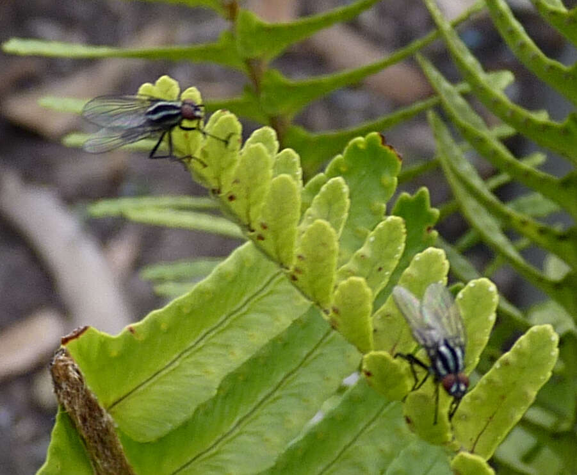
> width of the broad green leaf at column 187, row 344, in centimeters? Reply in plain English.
Edge to edge, the broad green leaf at column 187, row 344 spans 0.7 centimeters.
